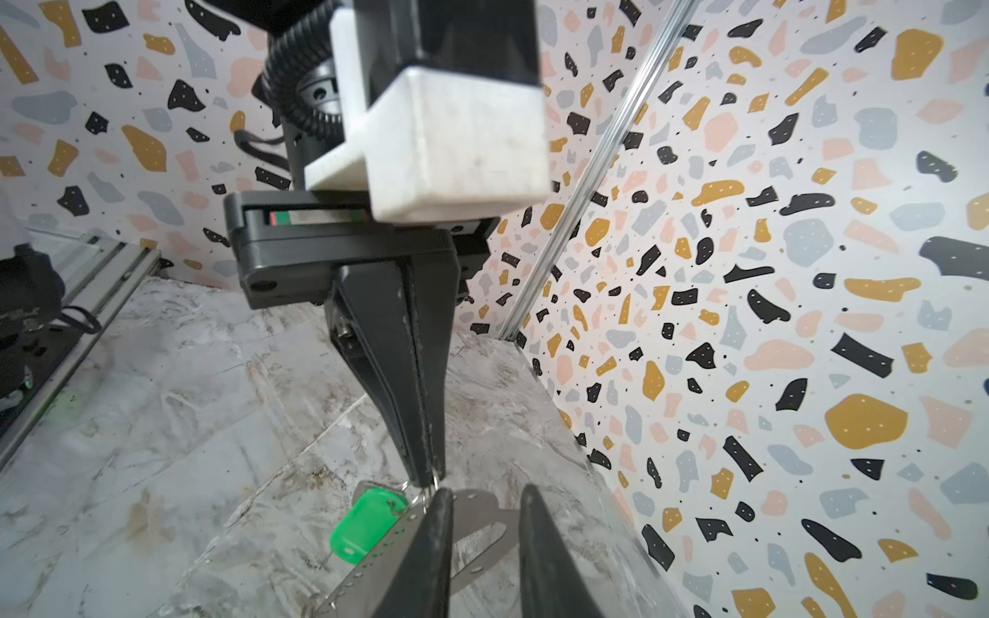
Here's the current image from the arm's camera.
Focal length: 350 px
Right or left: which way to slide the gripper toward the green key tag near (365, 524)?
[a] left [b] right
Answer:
a
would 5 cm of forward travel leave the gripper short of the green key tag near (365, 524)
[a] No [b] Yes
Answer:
a
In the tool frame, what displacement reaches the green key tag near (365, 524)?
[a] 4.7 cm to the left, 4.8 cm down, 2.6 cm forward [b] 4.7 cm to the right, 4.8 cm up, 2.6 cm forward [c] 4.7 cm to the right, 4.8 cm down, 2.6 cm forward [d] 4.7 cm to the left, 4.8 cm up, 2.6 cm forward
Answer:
a
